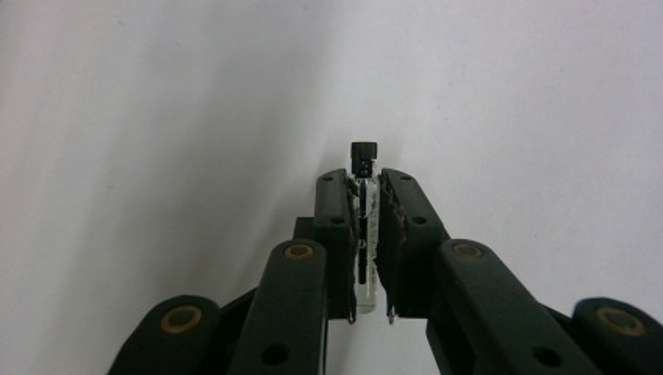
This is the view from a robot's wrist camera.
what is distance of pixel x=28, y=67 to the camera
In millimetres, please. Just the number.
130
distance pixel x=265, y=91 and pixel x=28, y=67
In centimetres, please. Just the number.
9.2
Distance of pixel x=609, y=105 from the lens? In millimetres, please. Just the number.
127
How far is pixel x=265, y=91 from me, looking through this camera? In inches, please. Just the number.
5.1
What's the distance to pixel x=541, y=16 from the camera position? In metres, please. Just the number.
0.129
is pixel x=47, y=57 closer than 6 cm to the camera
no
